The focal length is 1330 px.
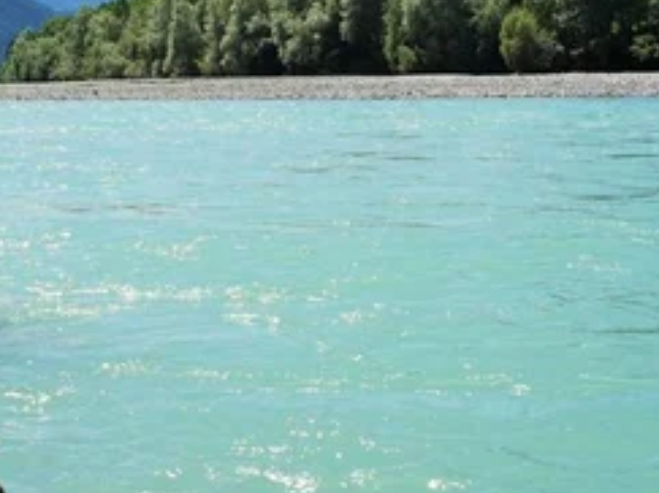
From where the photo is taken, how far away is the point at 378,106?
57032 mm

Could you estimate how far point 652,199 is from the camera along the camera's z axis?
2055 centimetres

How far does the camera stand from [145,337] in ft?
35.2

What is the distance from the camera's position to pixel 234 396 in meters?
8.81

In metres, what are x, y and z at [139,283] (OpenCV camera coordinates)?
(-1.94, 0.37, 13.49)

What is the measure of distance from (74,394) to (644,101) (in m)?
46.1

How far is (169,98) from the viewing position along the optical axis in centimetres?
7509

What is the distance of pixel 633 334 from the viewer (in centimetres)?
1086

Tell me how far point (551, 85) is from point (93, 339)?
52405 mm

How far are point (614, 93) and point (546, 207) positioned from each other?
39.7 m

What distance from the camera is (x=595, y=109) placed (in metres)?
48.3

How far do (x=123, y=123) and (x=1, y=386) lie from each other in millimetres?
41816

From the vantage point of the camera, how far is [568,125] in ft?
130

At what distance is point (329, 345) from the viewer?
1046 centimetres

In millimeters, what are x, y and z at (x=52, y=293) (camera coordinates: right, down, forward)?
(-2716, 469, 12906)

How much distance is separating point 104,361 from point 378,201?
11.5 meters

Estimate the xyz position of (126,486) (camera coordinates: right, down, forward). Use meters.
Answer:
(-1.07, 1.26, 6.95)

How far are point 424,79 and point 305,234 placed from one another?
56.6 metres
